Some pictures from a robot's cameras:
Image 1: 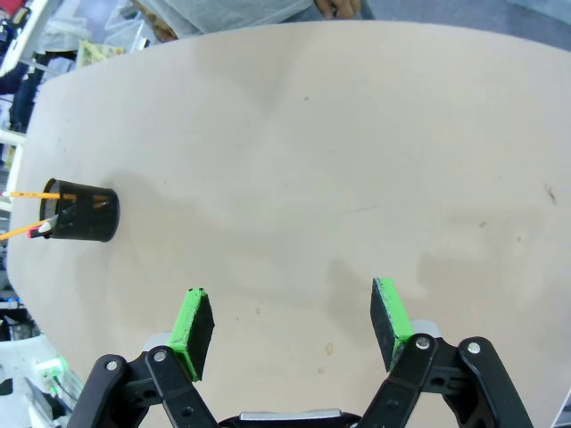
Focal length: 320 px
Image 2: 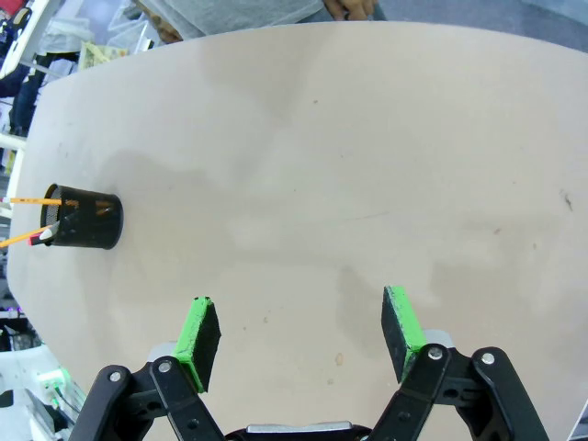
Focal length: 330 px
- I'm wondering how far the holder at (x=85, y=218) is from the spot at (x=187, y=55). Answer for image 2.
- 248 mm
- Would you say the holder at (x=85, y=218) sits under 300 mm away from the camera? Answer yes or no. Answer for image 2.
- No
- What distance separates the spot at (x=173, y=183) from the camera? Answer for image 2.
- 368 mm
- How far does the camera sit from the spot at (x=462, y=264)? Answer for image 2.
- 225 mm
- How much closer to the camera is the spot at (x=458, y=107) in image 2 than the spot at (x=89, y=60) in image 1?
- 1510 mm
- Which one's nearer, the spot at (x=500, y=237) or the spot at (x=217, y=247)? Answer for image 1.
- The spot at (x=500, y=237)
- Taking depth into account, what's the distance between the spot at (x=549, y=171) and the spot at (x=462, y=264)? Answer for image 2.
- 101 mm
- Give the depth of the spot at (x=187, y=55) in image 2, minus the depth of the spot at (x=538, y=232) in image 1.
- 192 mm
